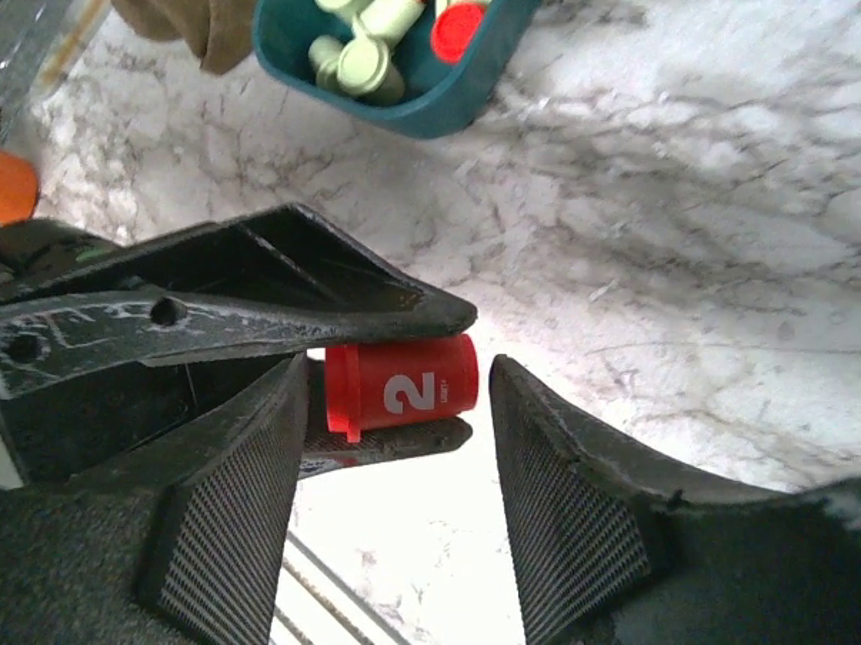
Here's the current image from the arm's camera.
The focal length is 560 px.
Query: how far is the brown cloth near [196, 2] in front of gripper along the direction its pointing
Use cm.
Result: 32.7cm along the approach axis.
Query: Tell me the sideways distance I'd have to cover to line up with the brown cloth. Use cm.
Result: Something like 14.1cm left.
